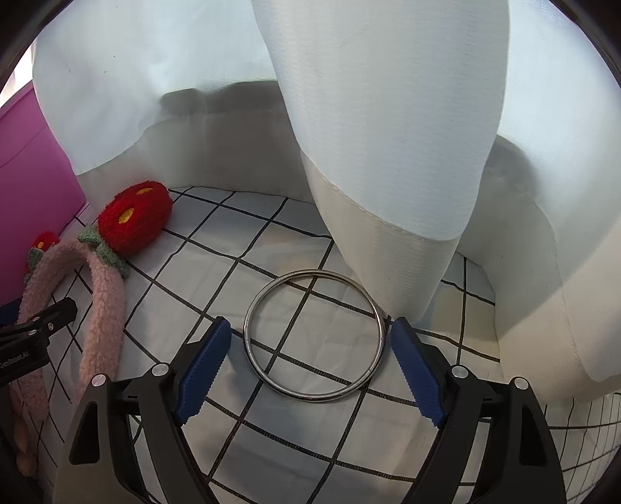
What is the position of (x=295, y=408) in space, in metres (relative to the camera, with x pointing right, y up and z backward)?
(-0.008, -0.067, -0.097)

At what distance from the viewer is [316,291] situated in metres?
0.133

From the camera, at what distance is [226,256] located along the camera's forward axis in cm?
14.5

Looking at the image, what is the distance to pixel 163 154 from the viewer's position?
15.5 cm

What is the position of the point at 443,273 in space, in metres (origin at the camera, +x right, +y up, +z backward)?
(0.052, -0.003, -0.084)

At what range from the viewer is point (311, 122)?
6.7 cm

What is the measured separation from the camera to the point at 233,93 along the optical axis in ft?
0.399

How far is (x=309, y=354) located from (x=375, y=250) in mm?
63

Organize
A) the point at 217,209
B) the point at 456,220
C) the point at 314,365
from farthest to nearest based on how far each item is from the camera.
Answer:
the point at 217,209 > the point at 314,365 > the point at 456,220

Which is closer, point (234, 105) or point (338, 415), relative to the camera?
point (338, 415)

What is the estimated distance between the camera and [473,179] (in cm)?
5.0

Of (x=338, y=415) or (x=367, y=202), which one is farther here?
(x=338, y=415)

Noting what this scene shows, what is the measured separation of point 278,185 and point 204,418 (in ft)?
0.524

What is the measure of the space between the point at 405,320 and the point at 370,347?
24mm

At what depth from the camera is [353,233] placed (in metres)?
0.087

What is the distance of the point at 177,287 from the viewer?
0.132m

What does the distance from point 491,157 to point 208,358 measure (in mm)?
169
